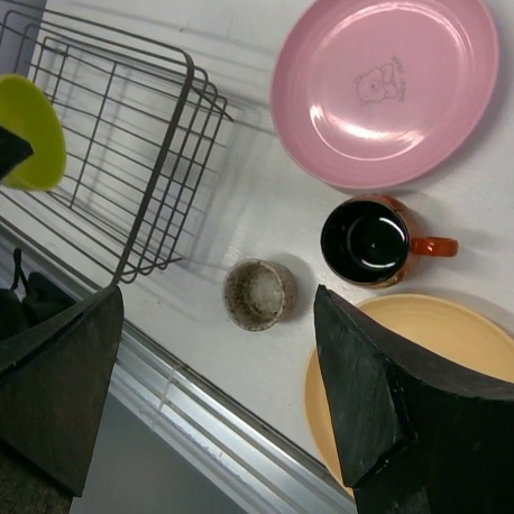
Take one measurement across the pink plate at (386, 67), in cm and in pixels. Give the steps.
Actual size ≈ 19.6 cm
Edge pixels: (273, 81), (494, 81)
Apparent size = 494 − 273 = 221 px
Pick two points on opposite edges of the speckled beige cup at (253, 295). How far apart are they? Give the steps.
Actual size ≈ 7.6 cm
Edge pixels: (223, 295), (296, 295)
Apparent size = 296 − 223 = 73 px
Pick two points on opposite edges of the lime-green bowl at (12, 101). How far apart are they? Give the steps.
Actual size ≈ 10.9 cm
Edge pixels: (1, 75), (45, 189)
Apparent size = √((45 − 1)² + (189 − 75)²) = 122 px
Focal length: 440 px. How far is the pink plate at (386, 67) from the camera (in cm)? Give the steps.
Depth = focal length × actual size ÷ apparent size = 440 × 19.6 ÷ 221 = 39.0 cm
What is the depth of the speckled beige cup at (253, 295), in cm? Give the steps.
Depth = focal length × actual size ÷ apparent size = 440 × 7.6 ÷ 73 = 45.8 cm
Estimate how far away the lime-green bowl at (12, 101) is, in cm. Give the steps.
Depth = focal length × actual size ÷ apparent size = 440 × 10.9 ÷ 122 = 39.3 cm
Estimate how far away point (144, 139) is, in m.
0.572
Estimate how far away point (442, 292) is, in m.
0.383
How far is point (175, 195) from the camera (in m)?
0.546
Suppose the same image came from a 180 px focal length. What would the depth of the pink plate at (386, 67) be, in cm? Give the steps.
Depth = focal length × actual size ÷ apparent size = 180 × 19.6 ÷ 221 = 16.0 cm
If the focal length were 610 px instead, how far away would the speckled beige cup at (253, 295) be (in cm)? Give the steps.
Depth = focal length × actual size ÷ apparent size = 610 × 7.6 ÷ 73 = 63.5 cm
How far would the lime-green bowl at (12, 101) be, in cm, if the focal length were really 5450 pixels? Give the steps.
Depth = focal length × actual size ÷ apparent size = 5450 × 10.9 ÷ 122 = 486.9 cm
